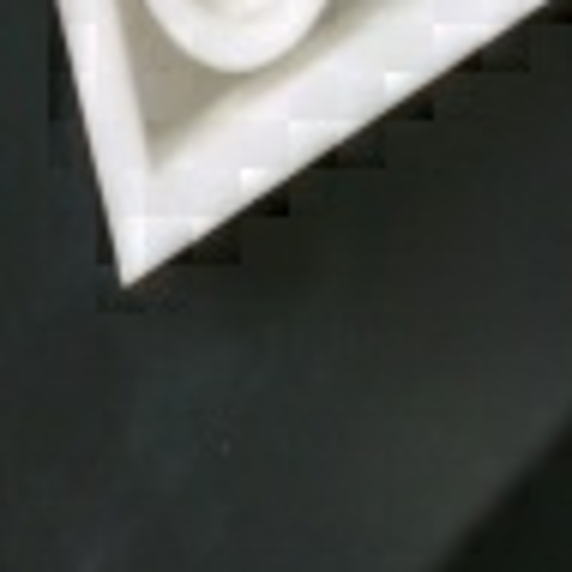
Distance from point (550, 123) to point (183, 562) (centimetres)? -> Best guess: 8 cm.
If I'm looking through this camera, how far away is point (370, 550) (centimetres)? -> Estimated at 17 cm.
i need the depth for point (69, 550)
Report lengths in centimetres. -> The camera is 16 cm from point (69, 550).
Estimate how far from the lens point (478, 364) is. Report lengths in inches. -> Maybe 7 in.
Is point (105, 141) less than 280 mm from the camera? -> yes
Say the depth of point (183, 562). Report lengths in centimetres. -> It's 16 cm away.
